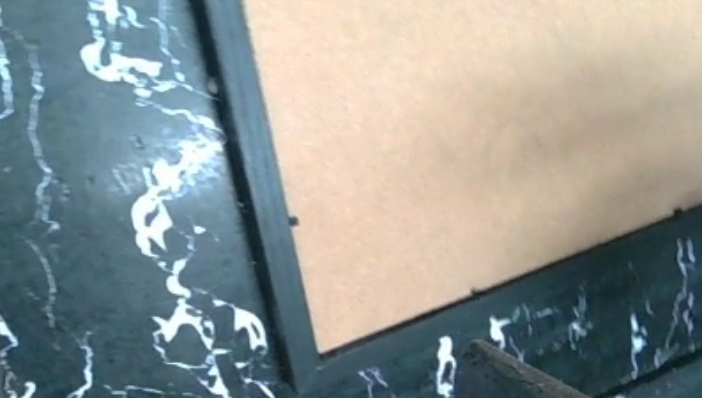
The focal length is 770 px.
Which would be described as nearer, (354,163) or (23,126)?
(23,126)

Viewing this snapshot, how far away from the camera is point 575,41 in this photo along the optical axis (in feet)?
1.30

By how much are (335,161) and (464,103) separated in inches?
2.73

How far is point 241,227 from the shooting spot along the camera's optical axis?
352mm

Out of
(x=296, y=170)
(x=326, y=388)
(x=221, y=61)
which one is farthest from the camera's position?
(x=326, y=388)

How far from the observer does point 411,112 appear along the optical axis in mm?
369

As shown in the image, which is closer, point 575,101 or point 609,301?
point 575,101

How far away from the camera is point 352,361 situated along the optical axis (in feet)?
1.28

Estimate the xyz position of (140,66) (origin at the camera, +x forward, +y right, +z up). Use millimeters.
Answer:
(311, -87, 55)

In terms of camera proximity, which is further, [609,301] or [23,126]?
[609,301]

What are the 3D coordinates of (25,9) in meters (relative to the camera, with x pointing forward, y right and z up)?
(0.285, -0.125, 0.073)

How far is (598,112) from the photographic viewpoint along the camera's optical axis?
41.5 centimetres

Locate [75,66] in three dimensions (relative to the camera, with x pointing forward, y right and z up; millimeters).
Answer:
(299, -111, 53)

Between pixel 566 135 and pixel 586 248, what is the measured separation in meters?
0.07

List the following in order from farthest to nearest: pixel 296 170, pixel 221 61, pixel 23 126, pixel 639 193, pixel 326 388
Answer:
pixel 639 193
pixel 326 388
pixel 296 170
pixel 221 61
pixel 23 126

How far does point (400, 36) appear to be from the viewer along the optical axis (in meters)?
0.36

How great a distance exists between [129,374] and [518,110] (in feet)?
0.75

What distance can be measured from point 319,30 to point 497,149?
4.44 inches

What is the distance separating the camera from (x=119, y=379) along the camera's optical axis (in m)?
0.34

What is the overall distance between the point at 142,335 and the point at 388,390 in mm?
143

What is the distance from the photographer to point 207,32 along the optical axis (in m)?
0.32

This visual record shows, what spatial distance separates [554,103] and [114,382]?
10.04 inches

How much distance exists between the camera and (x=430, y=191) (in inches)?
15.17
